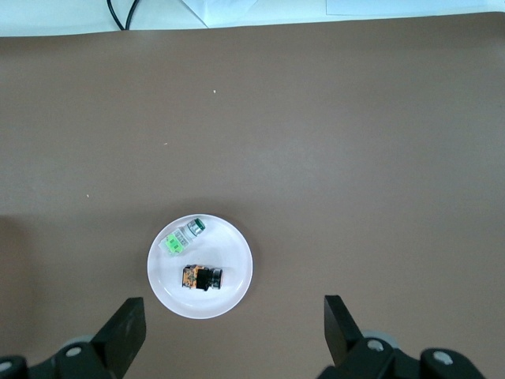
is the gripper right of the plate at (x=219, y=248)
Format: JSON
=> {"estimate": true}
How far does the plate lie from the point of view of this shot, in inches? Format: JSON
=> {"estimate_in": 22}
